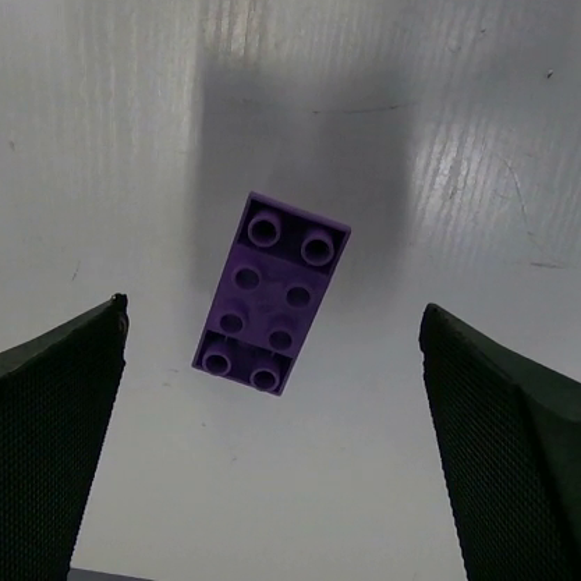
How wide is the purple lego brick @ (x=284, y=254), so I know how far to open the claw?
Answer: 3.0 centimetres
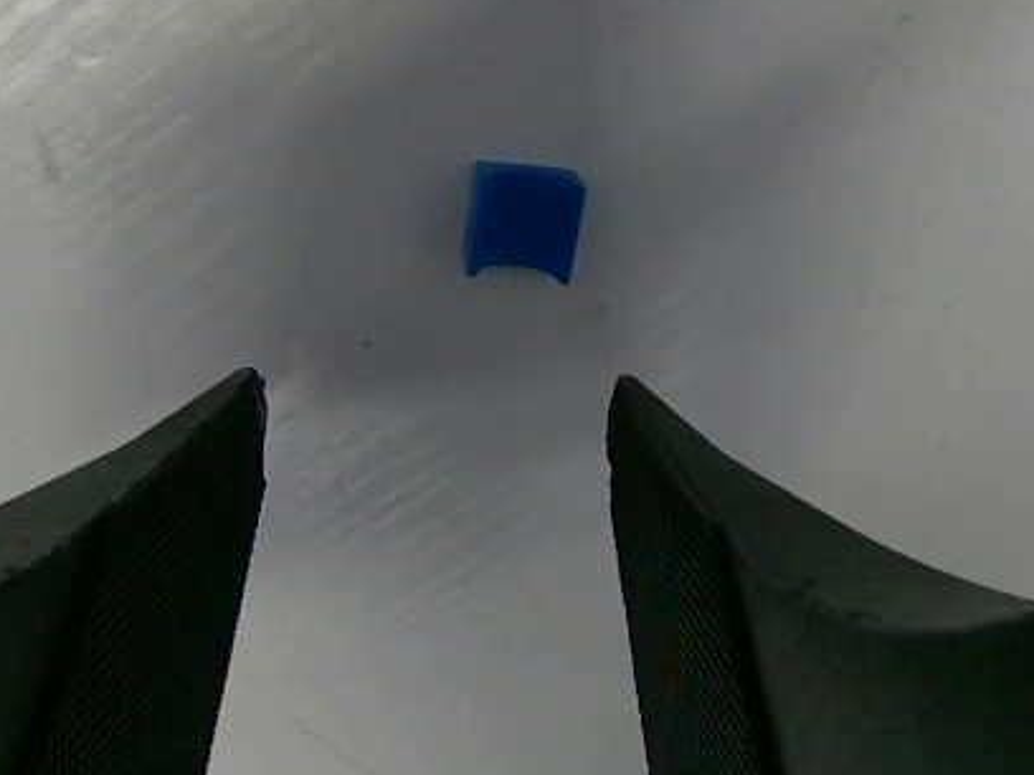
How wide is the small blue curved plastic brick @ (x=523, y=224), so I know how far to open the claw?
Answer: 1.7 centimetres
